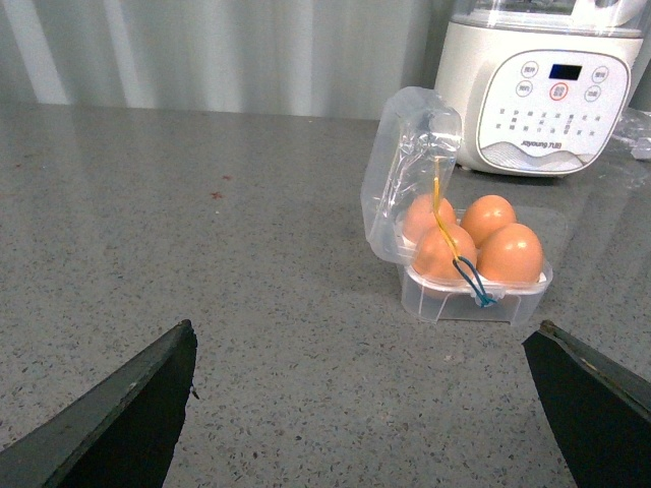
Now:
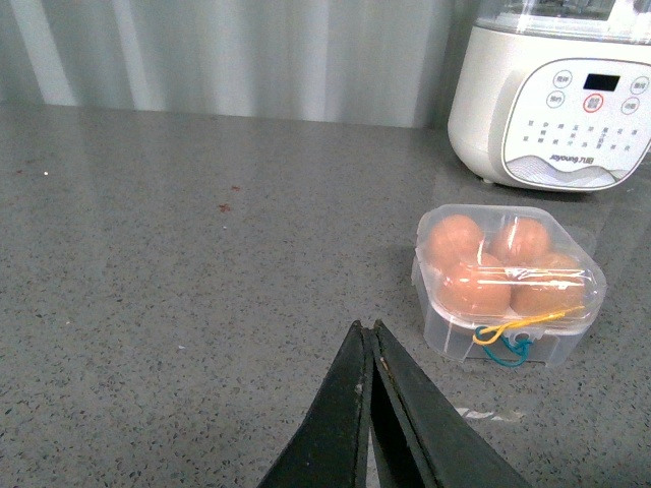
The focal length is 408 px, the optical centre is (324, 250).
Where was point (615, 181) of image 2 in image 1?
[583, 165]
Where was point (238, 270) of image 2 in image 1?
[230, 250]
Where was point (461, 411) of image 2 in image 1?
[432, 362]
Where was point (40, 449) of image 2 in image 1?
[56, 399]
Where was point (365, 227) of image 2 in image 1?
[349, 210]
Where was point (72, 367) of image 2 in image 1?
[80, 333]
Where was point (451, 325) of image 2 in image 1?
[423, 289]
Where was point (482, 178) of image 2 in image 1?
[461, 165]
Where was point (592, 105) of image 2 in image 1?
[558, 93]
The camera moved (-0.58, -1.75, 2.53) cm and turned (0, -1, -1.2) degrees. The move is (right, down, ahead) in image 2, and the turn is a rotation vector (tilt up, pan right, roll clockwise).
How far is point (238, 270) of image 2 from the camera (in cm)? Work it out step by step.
Same point in image 1: (230, 250)
Lens distortion: small
Corrected for the turn = (230, 250) rotated by (0, 1, 1.2) degrees = (237, 248)
Disparity in y = 248 − 270 = -22 px
Pixels from centre = 248 − 250 = -2 px
Depth = (focal length × move down − pixels from centre × move ahead) ÷ disparity = (408 × (-1.75) − (-2) × 2.53) ÷ (-22) = (-714 − (-5.06)) ÷ (-22) = -708.94 ÷ (-22) = 32.2 cm
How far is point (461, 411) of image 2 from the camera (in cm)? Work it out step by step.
Same point in image 1: (432, 362)
Lens distortion: small
Corrected for the turn = (432, 362) rotated by (0, 1, 1.2) degrees = (437, 365)
Disparity in y = 365 − 411 = -46 px
Pixels from centre = 365 − 250 = 115 px
Depth = (focal length × move down − pixels from centre × move ahead) ÷ disparity = (408 × (-1.75) − 115 × 2.53) ÷ (-46) = (-714 − 290.95) ÷ (-46) = -1004.95 ÷ (-46) = 21.8 cm
